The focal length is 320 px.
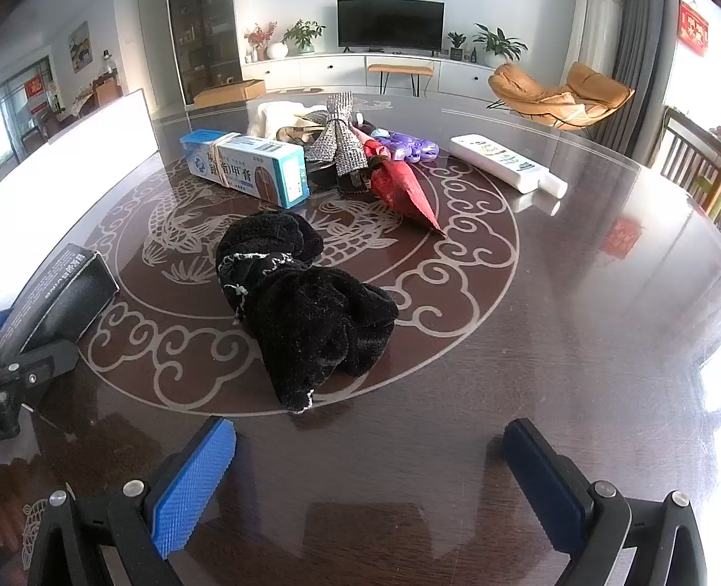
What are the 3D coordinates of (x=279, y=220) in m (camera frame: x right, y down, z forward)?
(-0.038, -0.035, 0.146)

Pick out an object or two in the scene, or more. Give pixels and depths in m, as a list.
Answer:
- black cloth (305, 304): 0.106 m

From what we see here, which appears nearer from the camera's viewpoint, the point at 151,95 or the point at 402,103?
the point at 402,103

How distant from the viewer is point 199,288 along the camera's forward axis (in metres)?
0.163

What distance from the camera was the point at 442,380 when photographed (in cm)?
12.4

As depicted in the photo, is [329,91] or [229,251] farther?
[329,91]

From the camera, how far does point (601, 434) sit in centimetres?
10.0

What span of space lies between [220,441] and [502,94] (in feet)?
6.758

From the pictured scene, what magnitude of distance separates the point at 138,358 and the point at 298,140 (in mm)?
185

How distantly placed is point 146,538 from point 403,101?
53.1 centimetres

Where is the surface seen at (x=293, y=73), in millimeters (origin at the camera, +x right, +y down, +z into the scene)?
(-615, -2054, 2393)

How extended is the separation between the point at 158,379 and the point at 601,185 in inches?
16.73

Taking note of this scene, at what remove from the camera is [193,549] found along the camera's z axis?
0.076 metres

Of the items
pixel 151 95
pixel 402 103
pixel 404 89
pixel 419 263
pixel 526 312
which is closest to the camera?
pixel 526 312

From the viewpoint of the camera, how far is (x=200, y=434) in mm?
88

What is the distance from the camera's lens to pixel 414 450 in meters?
0.105

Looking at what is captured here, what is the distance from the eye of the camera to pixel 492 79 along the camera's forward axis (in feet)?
4.961

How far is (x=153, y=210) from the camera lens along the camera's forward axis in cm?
23.1
